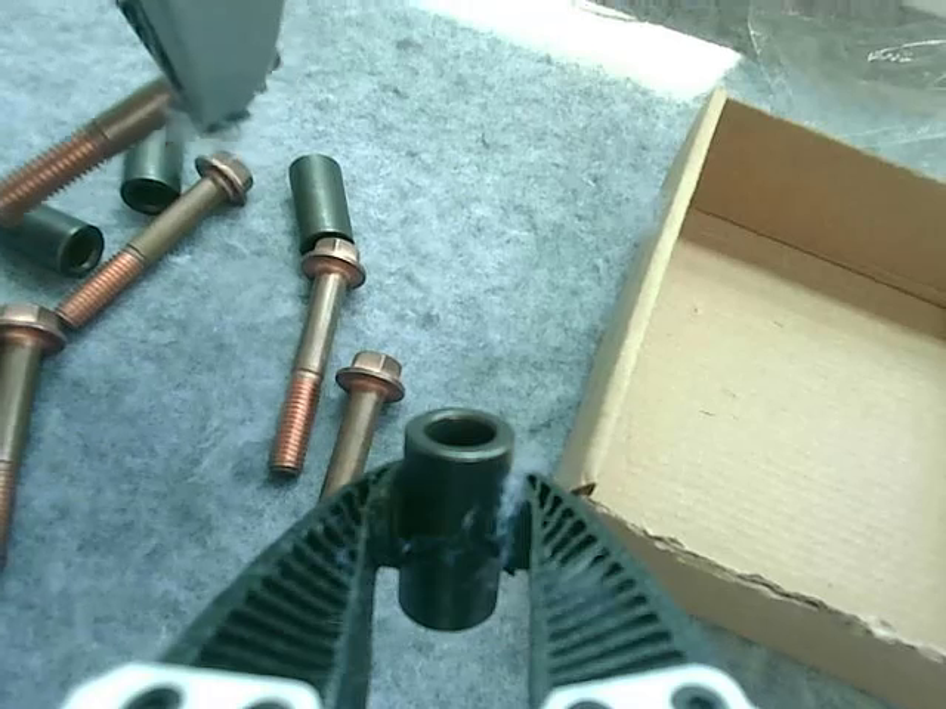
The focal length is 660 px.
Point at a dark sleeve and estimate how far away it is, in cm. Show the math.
Position in the image: (457, 508)
Endpoints: (429, 628), (451, 408)
Apparent span = sqrt((451 - 429)**2 + (628 - 408)**2) = 221 px
Physical span ~ 3.8 cm
Distance = focal length * physical span / apparent span = 660 * 3.8 / 221 = 11.3 cm
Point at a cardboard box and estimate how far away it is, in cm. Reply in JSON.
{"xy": [829, 412], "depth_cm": 22.4}
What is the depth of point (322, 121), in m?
0.26
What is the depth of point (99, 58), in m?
0.25
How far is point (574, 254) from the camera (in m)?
0.24
